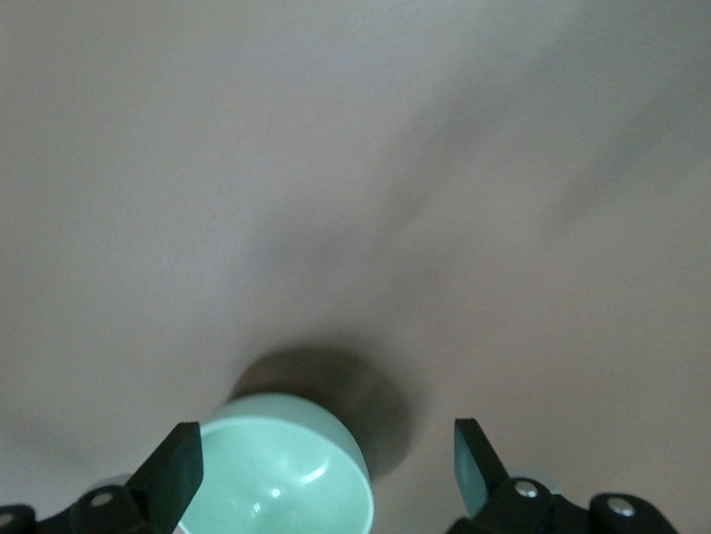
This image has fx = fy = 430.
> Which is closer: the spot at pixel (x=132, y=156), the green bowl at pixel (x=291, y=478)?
The spot at pixel (x=132, y=156)
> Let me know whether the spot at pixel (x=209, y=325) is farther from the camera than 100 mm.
Yes
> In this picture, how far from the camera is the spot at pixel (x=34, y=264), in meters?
0.282 m
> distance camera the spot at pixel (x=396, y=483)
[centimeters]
32.5 cm
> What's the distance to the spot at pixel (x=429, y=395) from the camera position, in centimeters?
29.7 cm
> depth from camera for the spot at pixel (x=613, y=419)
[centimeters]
29.2 cm
